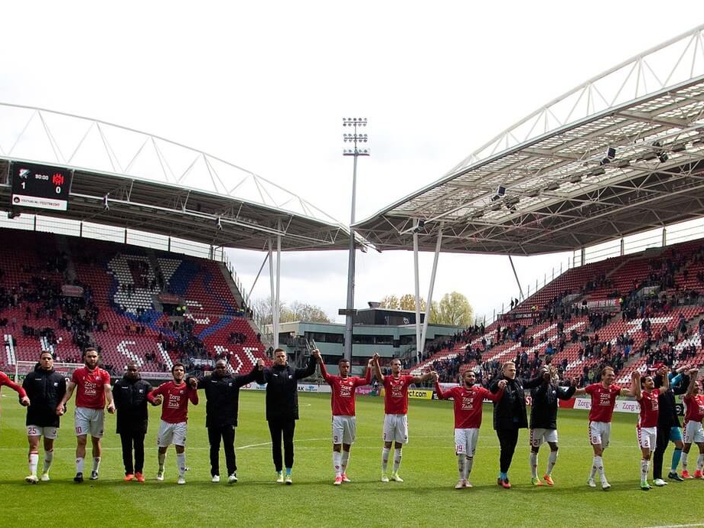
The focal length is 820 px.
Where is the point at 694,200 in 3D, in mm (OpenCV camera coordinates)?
(21075, -3935, 49456)

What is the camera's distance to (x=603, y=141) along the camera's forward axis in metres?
35.0

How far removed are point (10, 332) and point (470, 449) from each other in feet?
160

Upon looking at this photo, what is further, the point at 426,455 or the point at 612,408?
the point at 426,455

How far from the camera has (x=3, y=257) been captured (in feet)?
196

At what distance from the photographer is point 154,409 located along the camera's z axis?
29852 millimetres

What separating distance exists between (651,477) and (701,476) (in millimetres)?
981

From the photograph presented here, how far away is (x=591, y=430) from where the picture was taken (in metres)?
13.0

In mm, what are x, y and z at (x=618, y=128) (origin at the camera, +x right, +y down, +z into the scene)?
(10923, -5565, 33032)

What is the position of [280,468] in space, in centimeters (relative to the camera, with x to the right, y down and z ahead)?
(-112, 321, 1284)

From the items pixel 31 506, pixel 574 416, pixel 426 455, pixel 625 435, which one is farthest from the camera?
pixel 574 416

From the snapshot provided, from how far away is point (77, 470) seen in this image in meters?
12.3

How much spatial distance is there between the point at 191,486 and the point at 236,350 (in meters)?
50.2

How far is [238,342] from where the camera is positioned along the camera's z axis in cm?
6299

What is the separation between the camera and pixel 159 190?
5076 cm

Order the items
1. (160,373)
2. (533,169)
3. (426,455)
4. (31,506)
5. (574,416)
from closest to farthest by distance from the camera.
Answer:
1. (31,506)
2. (426,455)
3. (574,416)
4. (533,169)
5. (160,373)

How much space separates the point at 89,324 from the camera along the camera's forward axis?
58181 mm

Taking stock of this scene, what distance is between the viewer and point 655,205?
50229 mm

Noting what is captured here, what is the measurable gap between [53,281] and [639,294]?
40807 millimetres

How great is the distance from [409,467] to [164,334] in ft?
156

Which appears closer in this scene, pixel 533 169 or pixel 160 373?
pixel 533 169

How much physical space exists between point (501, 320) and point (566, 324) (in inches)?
383

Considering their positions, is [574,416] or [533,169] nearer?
[574,416]
